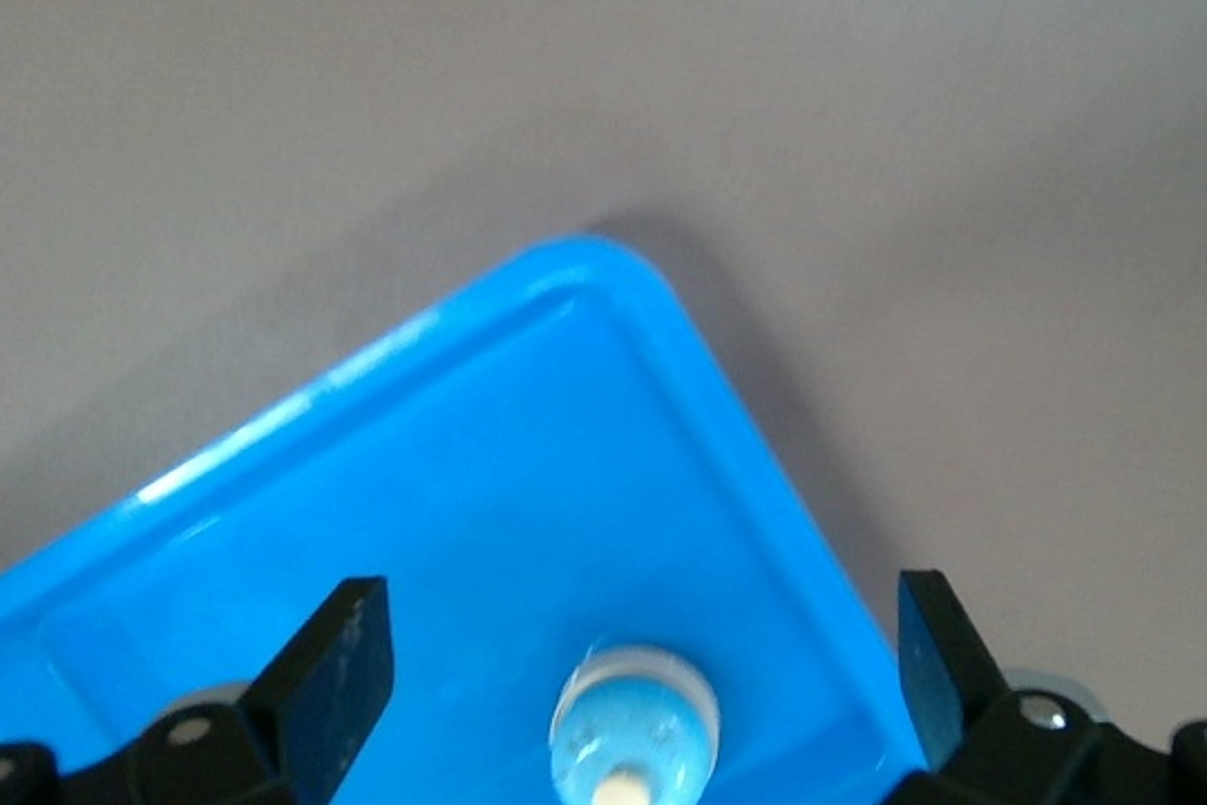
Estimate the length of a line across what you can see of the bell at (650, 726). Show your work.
True size ≈ 6.3 cm
Edges: (550, 726), (720, 726)
Size in pixels = 720 − 550 = 170 px
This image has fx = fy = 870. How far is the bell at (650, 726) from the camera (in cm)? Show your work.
Depth = focal length × true size / size in pixels = 870 × 6.3 / 170 = 32.2 cm
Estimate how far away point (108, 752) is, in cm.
34.6
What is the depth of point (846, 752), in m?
0.332
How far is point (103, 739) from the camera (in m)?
0.347
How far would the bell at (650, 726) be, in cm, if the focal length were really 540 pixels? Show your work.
Depth = focal length × true size / size in pixels = 540 × 6.3 / 170 = 20.0 cm
